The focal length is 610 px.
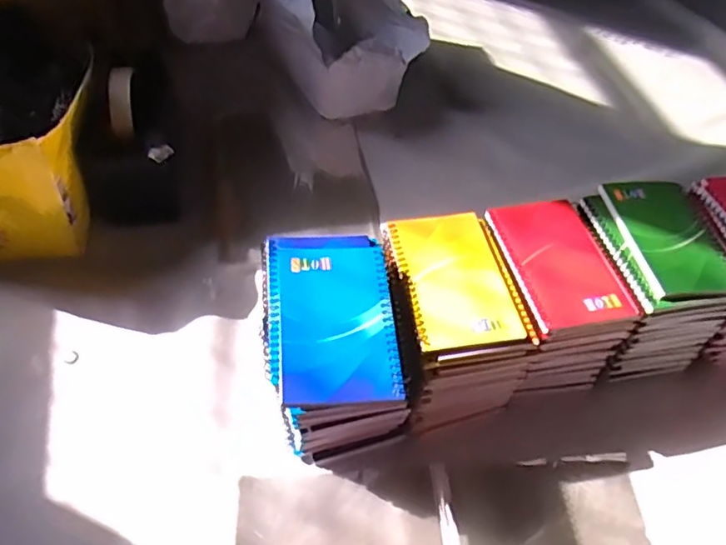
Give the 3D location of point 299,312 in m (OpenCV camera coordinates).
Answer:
(-0.046, 0.029, 0.435)

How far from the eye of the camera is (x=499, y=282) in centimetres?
49.1

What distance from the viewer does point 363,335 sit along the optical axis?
429 millimetres

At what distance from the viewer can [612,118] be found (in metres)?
0.80

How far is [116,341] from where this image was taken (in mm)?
545

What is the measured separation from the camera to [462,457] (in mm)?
511

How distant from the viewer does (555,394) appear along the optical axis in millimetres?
552

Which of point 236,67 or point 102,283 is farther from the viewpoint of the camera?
point 236,67

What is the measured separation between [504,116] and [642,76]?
0.26 meters

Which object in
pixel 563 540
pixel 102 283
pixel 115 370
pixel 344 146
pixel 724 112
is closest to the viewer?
pixel 563 540

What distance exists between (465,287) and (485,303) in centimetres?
2.1

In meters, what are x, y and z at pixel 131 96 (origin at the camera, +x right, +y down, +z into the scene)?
(-0.224, -0.170, 0.588)

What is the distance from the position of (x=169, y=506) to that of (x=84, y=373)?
0.475 feet

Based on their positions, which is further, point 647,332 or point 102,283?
point 102,283

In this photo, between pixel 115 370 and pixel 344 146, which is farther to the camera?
pixel 344 146

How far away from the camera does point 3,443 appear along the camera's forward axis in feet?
1.59

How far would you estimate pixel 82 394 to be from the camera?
0.51m

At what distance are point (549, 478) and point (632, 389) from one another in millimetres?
124

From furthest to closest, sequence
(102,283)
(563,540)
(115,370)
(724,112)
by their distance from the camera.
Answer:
(724,112) → (102,283) → (115,370) → (563,540)

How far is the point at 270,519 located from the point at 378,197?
374mm

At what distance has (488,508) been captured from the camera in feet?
1.60

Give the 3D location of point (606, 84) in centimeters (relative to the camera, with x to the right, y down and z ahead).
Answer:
(34.5, -26.6, 86.0)

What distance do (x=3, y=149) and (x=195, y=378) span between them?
242 mm
